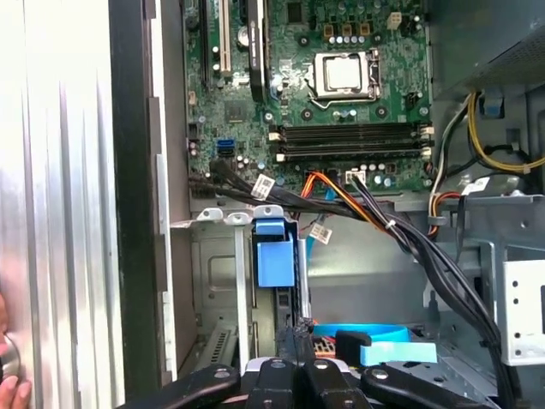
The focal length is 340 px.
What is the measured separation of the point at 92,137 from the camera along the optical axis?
35.6cm

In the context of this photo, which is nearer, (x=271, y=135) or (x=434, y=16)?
(x=271, y=135)

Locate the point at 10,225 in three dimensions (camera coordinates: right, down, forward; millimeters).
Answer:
(-276, 22, 353)

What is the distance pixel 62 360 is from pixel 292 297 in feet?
0.98

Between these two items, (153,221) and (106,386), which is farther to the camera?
(106,386)

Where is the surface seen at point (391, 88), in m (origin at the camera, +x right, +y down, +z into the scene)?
(0.121, -0.118, 0.345)

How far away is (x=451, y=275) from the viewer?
262 millimetres

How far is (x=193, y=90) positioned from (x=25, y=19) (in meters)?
0.20

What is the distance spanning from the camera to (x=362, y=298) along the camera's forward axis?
358 millimetres

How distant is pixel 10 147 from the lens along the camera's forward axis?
1.162 ft

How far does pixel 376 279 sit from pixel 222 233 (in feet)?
0.56

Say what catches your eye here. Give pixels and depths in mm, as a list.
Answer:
- disk [274,260]: 200 mm

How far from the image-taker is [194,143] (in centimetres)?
33.3

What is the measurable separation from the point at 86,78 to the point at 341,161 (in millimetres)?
281

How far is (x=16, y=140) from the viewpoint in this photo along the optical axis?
35.4cm

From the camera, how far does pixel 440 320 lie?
34.2 cm

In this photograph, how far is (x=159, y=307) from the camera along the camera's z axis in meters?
0.19

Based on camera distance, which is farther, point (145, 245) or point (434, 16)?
point (434, 16)
